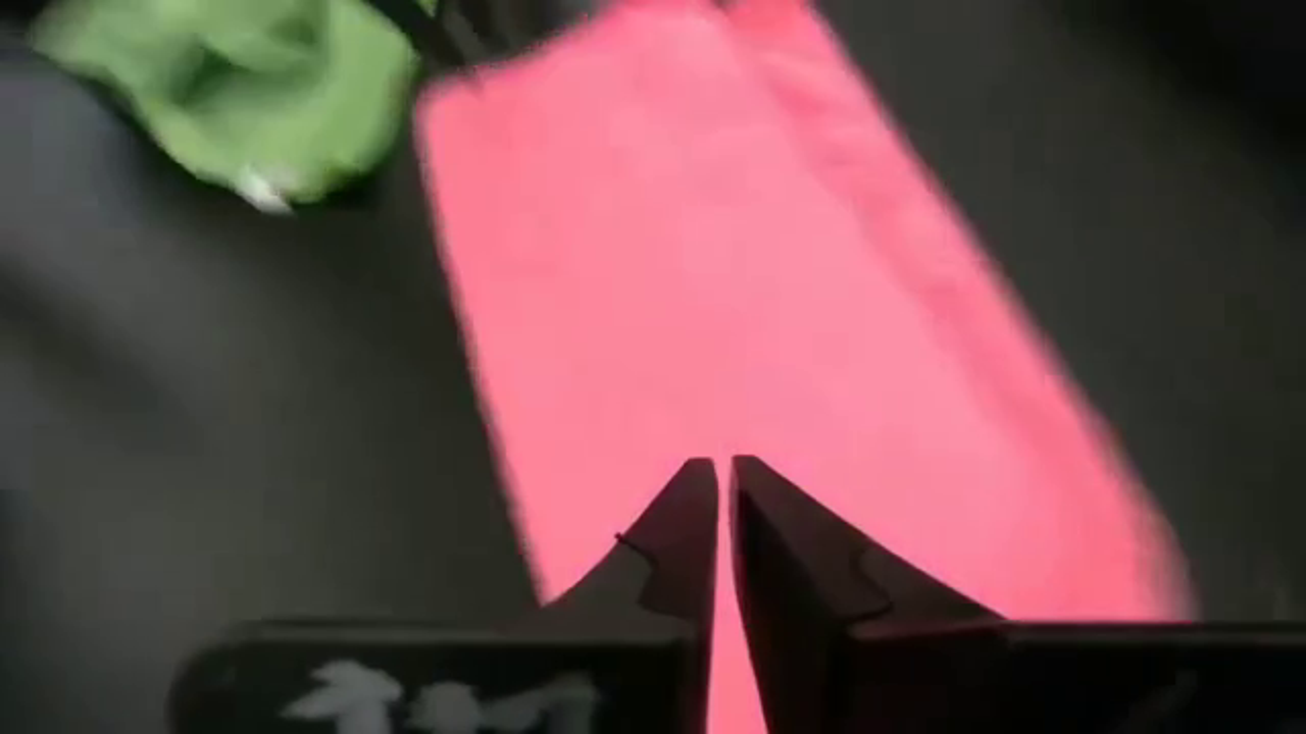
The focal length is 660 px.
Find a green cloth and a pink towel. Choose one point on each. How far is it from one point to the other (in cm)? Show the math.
Green cloth: pixel (260, 82), depth ~ 31.4 cm
Pink towel: pixel (731, 298), depth ~ 21.8 cm
Difference across the image ~ 24.4 cm
Depth difference = 31.4 - 21.8 = 9.6 cm
Total distance = sqrt(difference across the image**2 + depth difference**2) = sqrt(24.4**2 + 9.6**2) = 26.2 cm
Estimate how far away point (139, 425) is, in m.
0.273
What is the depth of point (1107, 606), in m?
0.157
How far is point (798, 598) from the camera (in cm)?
6.9
